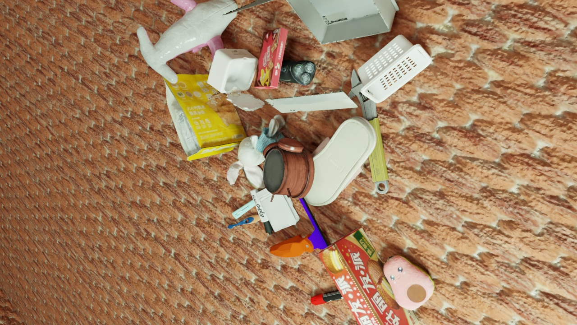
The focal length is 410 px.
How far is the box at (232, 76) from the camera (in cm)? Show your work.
Edge pixels: (242, 48), (242, 109)
Physical span across the line of sight: about 14.7 cm
Span in pixels = 109 - 48 = 61 px
Depth = focal length * physical span / span in pixels = 410 * 14.7 / 61 = 98.8 cm
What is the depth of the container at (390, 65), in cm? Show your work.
Edge pixels: (361, 93), (420, 45)
Physical span across the line of sight: about 14.2 cm
Span in pixels = sqrt((420 - 361)^2 + (93 - 45)^2) = 76 px
Depth = focal length * physical span / span in pixels = 410 * 14.2 / 76 = 76.6 cm
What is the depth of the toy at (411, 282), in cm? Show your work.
Edge pixels: (386, 260), (425, 302)
Physical span across the line of sight: about 11.8 cm
Span in pixels = sqrt((425 - 386)^2 + (302 - 260)^2) = 57 px
Depth = focal length * physical span / span in pixels = 410 * 11.8 / 57 = 84.9 cm
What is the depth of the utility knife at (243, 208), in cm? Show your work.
Edge pixels: (233, 216), (254, 202)
Physical span across the line of sight: about 7.1 cm
Span in pixels = sqrt((254 - 233)^2 + (216 - 202)^2) = 25 px
Depth = focal length * physical span / span in pixels = 410 * 7.1 / 25 = 116.4 cm
